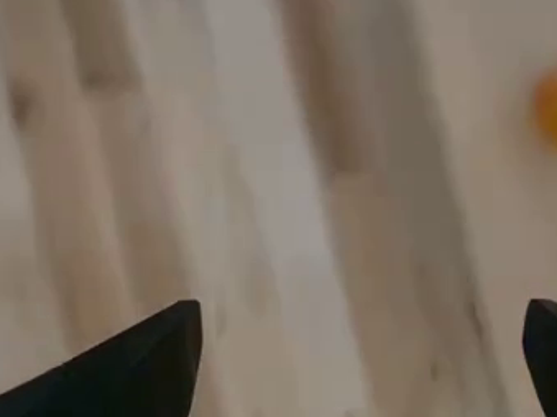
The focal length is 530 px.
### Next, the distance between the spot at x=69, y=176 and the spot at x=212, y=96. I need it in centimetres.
The 3D distance between the spot at x=69, y=176 and the spot at x=212, y=96 comes to 10.1 cm.

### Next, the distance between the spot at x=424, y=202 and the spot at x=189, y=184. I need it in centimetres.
The 3D distance between the spot at x=424, y=202 and the spot at x=189, y=184 comes to 15.3 cm.

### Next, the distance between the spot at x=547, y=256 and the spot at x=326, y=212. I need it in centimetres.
The 3D distance between the spot at x=547, y=256 and the spot at x=326, y=212 comes to 16.3 cm.

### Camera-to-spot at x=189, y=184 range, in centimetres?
From the viewpoint of this photo, the spot at x=189, y=184 is 34.2 cm away.

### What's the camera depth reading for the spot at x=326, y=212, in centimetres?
By my estimate, the spot at x=326, y=212 is 34.6 cm from the camera.

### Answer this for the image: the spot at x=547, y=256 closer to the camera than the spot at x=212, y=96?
yes

